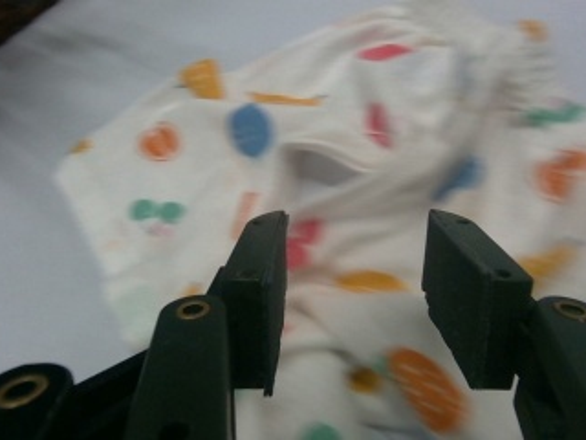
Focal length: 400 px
Verify: the spot at pixel (x=312, y=373) has smaller depth from the camera than the spot at pixel (x=242, y=371). (yes/no)
=> No
Verify: the spot at pixel (x=220, y=143) has smaller depth from the camera than the spot at pixel (x=200, y=275). (yes/no)
=> No
Verify: the spot at pixel (x=134, y=385) has smaller depth from the camera than the spot at pixel (x=270, y=65). (yes/no)
=> Yes
